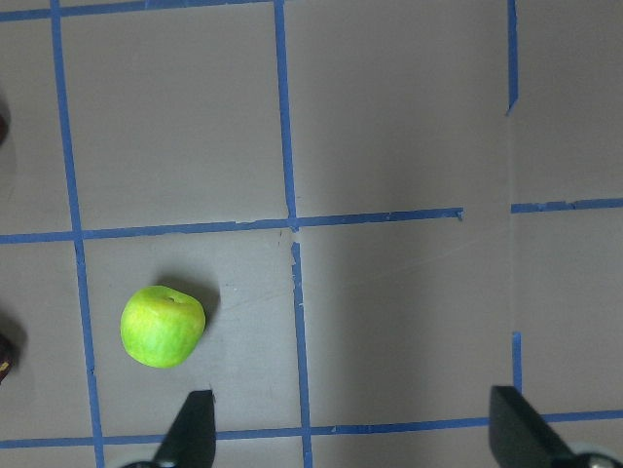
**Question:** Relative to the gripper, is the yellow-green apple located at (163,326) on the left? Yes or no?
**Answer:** yes

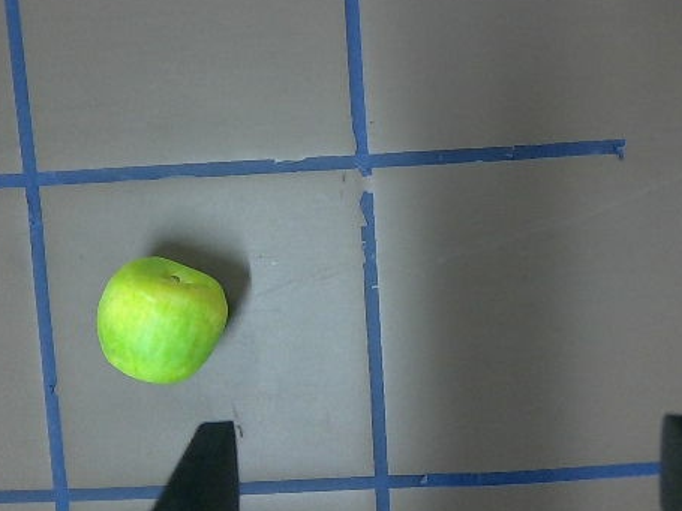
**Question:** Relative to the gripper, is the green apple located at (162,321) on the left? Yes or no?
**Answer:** yes

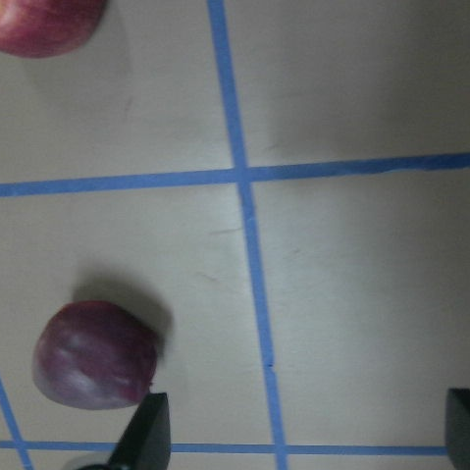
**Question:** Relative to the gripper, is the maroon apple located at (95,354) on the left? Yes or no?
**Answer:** yes

